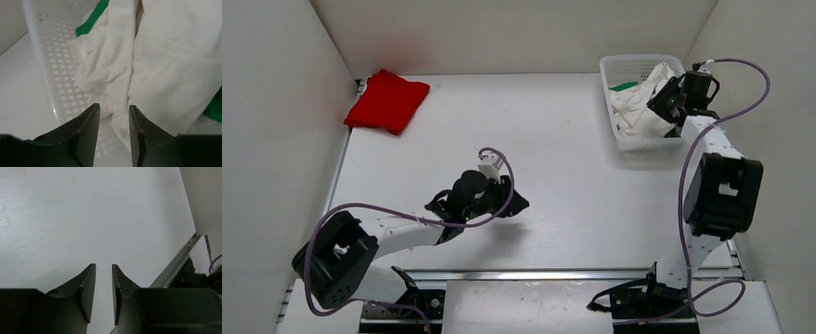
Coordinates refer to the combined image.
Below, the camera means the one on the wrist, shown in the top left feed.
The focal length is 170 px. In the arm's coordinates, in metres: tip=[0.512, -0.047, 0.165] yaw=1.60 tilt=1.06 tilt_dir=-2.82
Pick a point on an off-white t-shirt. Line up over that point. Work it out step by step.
Off-white t-shirt: at (176, 63)
Spot straight below the gripper: (143, 108)
Offset right in the image ≈ 0.046 m
Offset up in the image ≈ 0.051 m
Image right, in the arm's axes = (cos(yaw), sin(yaw)) = (cos(1.60), sin(1.60)) = (-0.029, 1.000)
Image up, in the arm's axes = (-sin(yaw), cos(yaw)) = (-1.000, -0.029)
Move = offset right × image right + offset up × image up = 0.046 × (-0.029, 1.000) + 0.051 × (-1.000, -0.029) = (-0.052, 0.045) m
Goal = tip + move = (0.512, -0.047) + (-0.052, 0.045) = (0.460, -0.002) m
Length of the move = √((-0.052)² + 0.045²) = 0.069 m
Lined up to begin with (within 0.02 m)? 0.069 ≥ 0.02, so no
